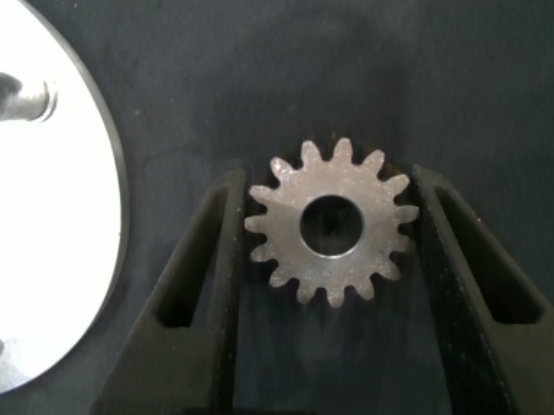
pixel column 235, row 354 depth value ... 8.9 cm
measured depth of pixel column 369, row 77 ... 12.6 cm
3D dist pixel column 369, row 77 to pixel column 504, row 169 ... 4.6 cm
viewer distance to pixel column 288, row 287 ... 14.1 cm
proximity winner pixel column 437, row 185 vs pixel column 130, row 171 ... pixel column 437, row 185
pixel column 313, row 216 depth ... 12.7 cm
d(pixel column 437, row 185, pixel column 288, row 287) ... 5.4 cm
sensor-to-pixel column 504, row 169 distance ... 12.9 cm
